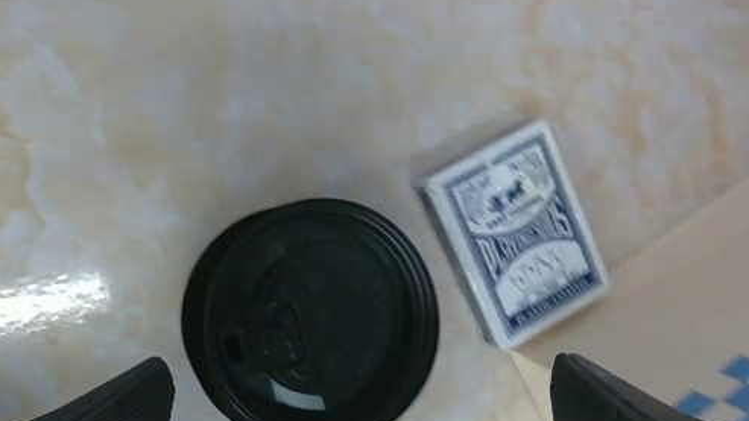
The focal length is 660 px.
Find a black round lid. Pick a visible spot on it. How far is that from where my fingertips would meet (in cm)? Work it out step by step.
Where the fingertips would meet: pixel (360, 369), depth ≈ 14.9 cm
Black round lid: pixel (310, 307), depth ≈ 24.9 cm
Ahead = object depth - fingertip depth = 24.9 - 14.9 = 10.0 cm
Right of the fingertips ≈ -1.9 cm
Down from the fingertips ≈ -1.0 cm
Distance = √(ahead² + right² + down²) = √(10.0² + (-1.9)² + (-1.0)²) = 10.2 cm
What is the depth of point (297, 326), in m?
0.25
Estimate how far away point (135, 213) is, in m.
0.27
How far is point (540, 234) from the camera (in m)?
0.31
